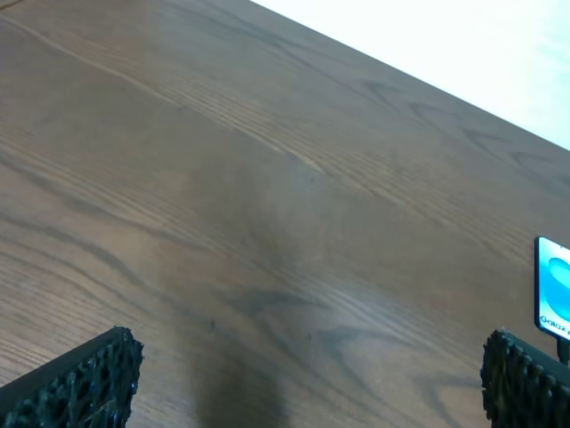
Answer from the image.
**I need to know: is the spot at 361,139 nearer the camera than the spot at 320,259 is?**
No

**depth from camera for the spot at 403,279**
About 452 millimetres from the camera.

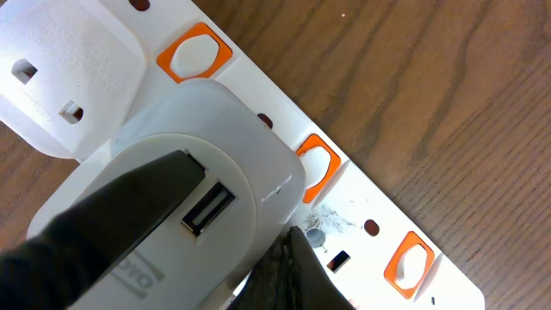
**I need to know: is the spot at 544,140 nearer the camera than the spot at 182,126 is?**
No

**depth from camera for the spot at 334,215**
About 98 millimetres from the camera.

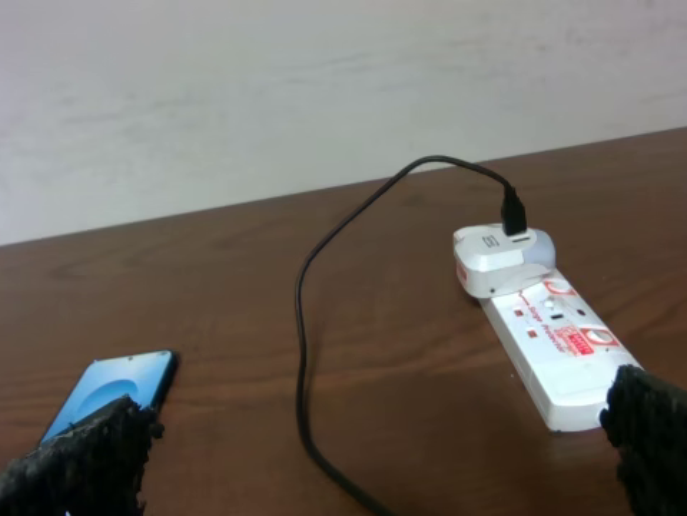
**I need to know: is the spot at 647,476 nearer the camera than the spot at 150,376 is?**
Yes

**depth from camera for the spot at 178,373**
About 354 millimetres from the camera.

